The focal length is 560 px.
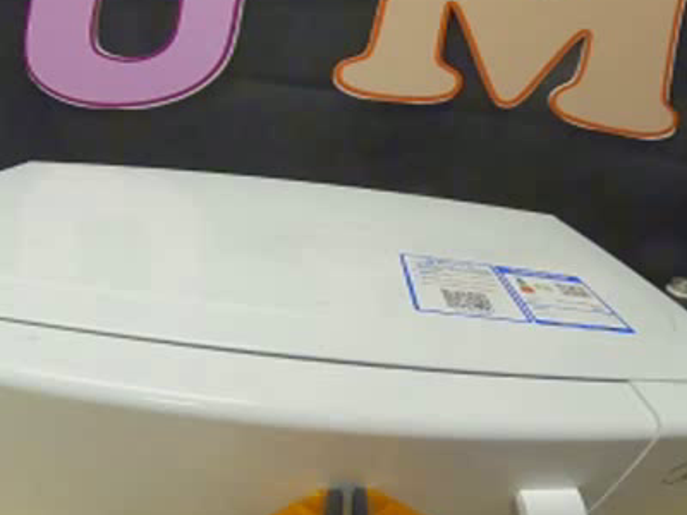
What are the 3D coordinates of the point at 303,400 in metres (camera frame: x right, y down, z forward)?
(-0.010, 0.040, 0.130)

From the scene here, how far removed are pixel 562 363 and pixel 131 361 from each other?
13.4cm

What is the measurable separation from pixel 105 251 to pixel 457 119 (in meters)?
0.428

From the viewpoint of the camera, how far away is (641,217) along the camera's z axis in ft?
1.886

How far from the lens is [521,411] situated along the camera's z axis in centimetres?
13.9

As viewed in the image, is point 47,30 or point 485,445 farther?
point 47,30

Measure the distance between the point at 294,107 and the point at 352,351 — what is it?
0.436 meters

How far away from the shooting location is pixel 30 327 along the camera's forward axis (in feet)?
0.462

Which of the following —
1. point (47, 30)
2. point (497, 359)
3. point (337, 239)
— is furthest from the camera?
point (47, 30)

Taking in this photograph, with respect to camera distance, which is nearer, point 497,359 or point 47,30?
point 497,359

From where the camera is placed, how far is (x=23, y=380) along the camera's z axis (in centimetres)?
12.0

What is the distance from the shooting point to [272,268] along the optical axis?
0.212 metres

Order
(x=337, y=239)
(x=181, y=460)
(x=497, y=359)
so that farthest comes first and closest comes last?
(x=337, y=239) → (x=497, y=359) → (x=181, y=460)

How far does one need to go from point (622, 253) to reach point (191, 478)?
0.600 m

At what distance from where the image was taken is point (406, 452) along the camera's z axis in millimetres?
133

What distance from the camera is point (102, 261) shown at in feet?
0.633

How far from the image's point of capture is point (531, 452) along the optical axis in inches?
5.37

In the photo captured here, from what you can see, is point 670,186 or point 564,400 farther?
point 670,186

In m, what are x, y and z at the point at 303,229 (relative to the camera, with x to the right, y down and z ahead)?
(-0.020, -0.016, 0.267)

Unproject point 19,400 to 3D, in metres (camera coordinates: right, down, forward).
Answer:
(-0.086, 0.041, 0.122)

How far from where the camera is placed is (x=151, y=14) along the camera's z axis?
50.4 cm

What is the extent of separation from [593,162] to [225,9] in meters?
0.429

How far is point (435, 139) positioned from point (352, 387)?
1.500 ft
